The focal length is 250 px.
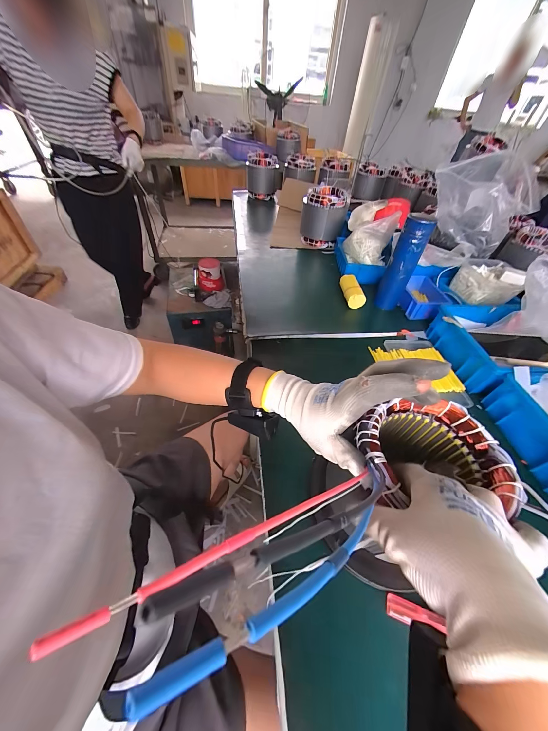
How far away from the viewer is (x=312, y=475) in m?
0.362

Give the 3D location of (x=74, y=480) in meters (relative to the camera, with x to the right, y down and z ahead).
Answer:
(-0.173, 0.100, 0.215)

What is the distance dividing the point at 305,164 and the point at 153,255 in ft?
4.236

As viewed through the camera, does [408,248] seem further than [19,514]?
Yes

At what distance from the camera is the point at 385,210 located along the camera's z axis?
0.827 m

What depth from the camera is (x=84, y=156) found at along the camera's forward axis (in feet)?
3.629

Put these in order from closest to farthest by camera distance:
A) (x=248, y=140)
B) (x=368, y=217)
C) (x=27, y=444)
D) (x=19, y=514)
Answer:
1. (x=19, y=514)
2. (x=27, y=444)
3. (x=368, y=217)
4. (x=248, y=140)

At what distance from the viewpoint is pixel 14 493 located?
17.4cm

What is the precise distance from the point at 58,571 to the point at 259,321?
515 millimetres

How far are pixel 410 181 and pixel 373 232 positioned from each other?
76.5 centimetres

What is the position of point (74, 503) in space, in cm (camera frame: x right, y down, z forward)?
(-16.7, 11.5, 20.8)

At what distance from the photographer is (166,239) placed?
2334 millimetres

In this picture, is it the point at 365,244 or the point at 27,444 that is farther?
the point at 365,244

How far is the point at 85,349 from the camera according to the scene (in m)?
0.265

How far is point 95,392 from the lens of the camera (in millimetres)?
273

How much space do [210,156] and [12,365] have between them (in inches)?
74.38

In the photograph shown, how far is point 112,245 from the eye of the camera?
166.4cm

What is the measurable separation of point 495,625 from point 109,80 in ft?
5.690

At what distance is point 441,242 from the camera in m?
0.737

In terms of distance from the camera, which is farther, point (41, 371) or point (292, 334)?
point (292, 334)

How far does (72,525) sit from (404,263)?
0.718 meters

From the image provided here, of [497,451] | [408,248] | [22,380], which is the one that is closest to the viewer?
[22,380]

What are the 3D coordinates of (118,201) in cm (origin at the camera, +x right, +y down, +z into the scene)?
(-89.8, -94.7, 144.3)
